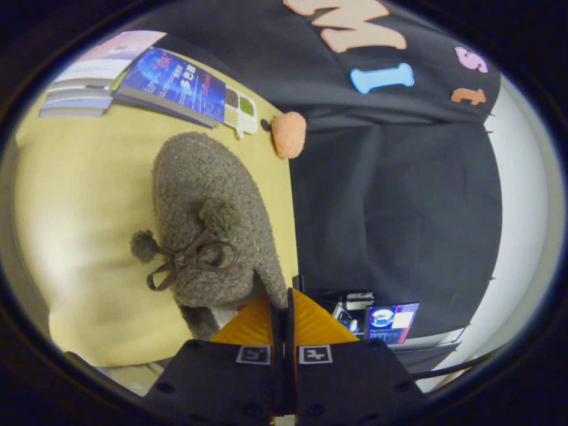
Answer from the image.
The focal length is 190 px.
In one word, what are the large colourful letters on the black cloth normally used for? Decoration
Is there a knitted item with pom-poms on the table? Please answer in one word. Yes
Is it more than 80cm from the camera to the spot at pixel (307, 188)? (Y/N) Y.
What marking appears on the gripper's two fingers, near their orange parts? Black-and-white square marker patterns
